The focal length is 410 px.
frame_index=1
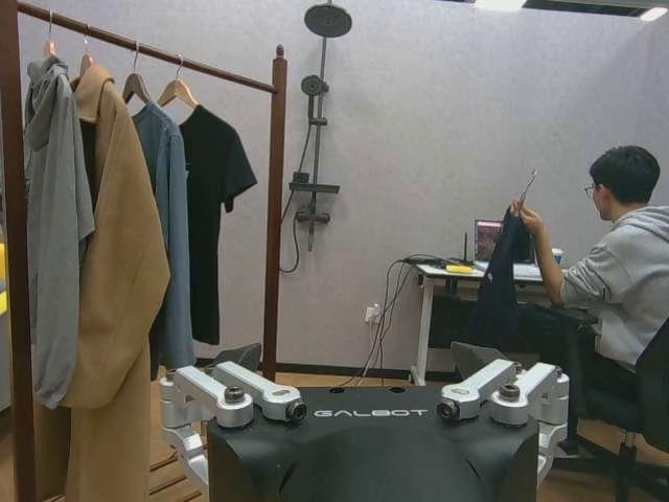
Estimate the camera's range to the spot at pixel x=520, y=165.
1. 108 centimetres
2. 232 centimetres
2.
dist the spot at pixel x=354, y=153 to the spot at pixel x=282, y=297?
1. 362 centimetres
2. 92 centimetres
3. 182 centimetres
2.
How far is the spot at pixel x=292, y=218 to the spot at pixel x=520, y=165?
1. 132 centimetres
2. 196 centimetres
1.
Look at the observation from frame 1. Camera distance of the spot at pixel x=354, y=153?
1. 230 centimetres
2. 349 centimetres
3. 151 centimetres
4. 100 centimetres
1.
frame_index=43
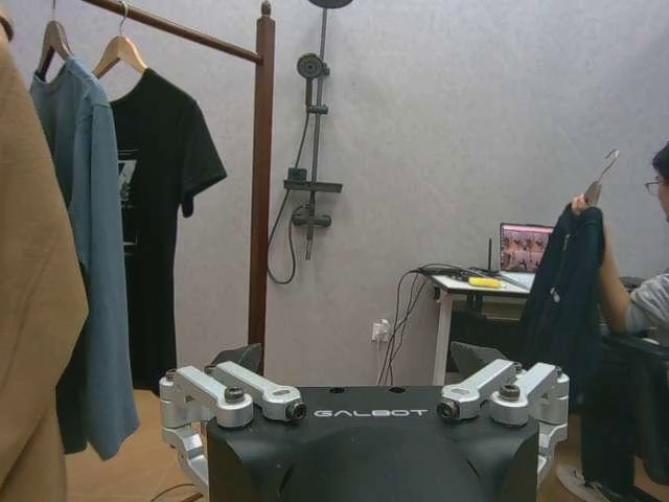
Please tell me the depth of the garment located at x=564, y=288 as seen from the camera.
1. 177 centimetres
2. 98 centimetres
2.
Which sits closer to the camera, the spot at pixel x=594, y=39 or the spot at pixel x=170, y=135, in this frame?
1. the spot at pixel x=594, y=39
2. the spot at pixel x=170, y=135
2.
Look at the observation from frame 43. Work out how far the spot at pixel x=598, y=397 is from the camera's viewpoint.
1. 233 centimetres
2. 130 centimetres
2.
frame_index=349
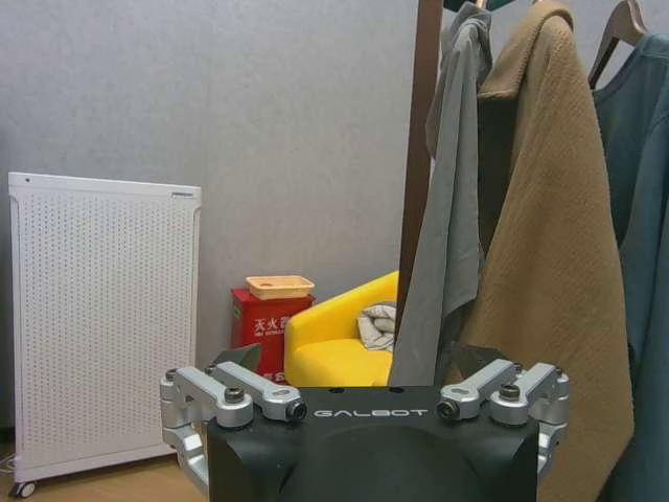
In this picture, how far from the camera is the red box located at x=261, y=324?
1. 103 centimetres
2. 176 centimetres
2.
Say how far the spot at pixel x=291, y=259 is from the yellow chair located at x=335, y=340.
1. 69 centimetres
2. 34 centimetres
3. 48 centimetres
3.
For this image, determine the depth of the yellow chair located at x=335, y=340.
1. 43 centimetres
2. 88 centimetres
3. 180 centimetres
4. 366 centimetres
3.
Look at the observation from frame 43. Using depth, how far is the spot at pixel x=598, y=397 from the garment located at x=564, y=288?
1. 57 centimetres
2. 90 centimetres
1.
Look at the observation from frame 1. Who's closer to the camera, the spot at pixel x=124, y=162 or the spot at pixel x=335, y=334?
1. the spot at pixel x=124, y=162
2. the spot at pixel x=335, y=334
1.
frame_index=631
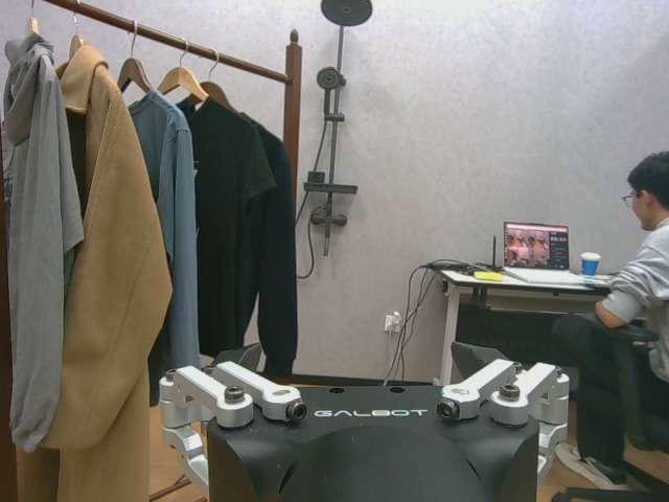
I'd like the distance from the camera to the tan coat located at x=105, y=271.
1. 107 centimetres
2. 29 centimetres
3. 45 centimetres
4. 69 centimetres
4.
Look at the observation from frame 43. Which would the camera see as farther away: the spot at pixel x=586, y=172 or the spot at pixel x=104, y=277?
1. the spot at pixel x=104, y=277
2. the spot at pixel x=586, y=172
2.
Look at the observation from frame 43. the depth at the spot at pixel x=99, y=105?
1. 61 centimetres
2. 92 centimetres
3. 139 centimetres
1.
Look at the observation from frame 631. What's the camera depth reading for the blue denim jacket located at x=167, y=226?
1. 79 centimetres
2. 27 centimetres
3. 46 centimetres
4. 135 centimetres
1.
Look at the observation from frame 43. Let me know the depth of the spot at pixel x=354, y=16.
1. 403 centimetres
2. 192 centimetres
2.
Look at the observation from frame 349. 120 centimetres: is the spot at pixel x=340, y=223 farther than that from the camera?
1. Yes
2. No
1.
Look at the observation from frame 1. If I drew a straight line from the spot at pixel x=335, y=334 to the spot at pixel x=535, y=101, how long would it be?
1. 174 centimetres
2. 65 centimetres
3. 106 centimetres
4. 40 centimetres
1.
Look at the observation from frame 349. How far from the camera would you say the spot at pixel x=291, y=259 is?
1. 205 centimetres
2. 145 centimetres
1.
